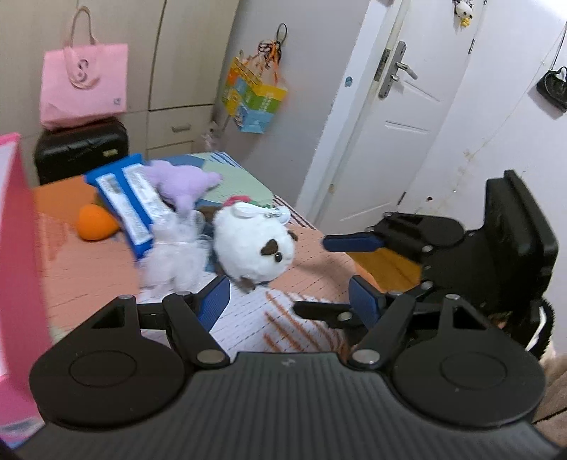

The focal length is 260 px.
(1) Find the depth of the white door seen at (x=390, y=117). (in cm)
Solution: 92.6 cm
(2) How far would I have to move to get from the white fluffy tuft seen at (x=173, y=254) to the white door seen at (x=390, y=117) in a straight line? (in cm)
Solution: 97.0 cm
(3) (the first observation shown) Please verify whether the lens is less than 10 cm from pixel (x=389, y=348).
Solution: yes
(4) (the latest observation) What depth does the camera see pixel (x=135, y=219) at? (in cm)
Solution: 25.0 cm
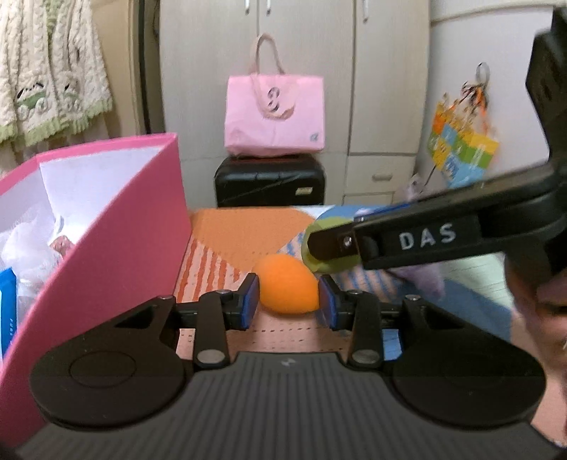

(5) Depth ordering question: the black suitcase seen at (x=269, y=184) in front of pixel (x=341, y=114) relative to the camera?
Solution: yes
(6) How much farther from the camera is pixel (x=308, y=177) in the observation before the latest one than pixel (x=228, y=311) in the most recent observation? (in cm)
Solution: 81.2 cm
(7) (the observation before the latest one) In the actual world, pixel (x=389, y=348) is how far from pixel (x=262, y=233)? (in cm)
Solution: 19.6 cm
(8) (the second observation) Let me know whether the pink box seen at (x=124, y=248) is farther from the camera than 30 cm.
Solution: no
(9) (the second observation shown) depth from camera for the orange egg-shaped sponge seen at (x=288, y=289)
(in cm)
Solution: 16.0 cm
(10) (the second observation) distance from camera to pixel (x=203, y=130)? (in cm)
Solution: 90.1 cm
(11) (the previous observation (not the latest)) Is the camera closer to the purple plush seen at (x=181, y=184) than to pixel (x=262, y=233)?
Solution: no
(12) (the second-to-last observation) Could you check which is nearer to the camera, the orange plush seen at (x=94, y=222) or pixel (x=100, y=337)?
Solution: pixel (x=100, y=337)
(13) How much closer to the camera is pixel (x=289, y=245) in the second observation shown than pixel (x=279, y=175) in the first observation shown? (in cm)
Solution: 73.6 cm
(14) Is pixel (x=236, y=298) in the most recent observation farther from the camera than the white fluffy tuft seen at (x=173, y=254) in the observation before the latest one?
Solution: no
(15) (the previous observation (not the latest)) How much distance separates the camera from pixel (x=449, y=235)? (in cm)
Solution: 19.4 cm
